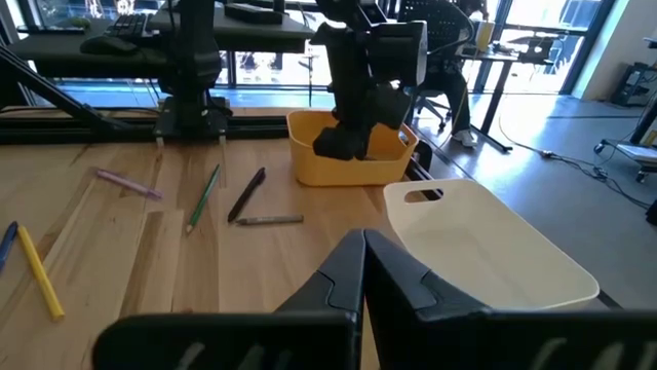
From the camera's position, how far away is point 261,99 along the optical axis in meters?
3.364

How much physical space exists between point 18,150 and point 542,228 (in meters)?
2.302

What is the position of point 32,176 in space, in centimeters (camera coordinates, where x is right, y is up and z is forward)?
(-43.3, 1.4, 47.0)

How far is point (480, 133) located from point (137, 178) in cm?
330.6

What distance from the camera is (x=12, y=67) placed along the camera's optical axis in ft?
1.609

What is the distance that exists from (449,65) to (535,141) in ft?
3.913

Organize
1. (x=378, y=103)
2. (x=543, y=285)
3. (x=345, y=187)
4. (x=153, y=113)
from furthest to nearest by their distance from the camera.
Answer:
(x=153, y=113), (x=345, y=187), (x=378, y=103), (x=543, y=285)

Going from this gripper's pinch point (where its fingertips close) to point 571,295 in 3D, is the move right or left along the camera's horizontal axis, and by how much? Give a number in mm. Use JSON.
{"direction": "right", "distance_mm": 206}

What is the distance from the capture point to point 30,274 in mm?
330

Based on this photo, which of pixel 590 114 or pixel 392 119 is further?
pixel 590 114

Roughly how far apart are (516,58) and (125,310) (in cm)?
307.4

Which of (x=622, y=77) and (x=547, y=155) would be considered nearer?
(x=547, y=155)

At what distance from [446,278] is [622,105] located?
20.045 ft

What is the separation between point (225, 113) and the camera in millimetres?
663

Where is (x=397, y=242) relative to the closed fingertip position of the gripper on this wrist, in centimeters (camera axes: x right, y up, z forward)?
(5.7, -4.2, 25.1)

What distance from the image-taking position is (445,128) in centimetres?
327.5

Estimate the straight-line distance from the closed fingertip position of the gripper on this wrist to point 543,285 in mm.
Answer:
312

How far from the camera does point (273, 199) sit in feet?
1.596

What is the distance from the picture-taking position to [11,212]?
0.403 meters

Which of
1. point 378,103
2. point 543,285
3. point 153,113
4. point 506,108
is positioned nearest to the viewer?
point 543,285

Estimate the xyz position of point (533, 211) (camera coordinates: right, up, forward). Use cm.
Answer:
(128.6, -16.2, 214.9)

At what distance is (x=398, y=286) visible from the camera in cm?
6.8

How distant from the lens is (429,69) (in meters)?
2.953

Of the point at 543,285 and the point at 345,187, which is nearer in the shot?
the point at 543,285

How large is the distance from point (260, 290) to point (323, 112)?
347 millimetres

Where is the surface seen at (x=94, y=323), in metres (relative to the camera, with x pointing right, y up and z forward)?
(-0.215, -0.122, 0.294)

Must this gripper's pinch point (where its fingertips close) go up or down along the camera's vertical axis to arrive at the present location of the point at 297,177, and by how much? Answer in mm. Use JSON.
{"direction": "up", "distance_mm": 33}
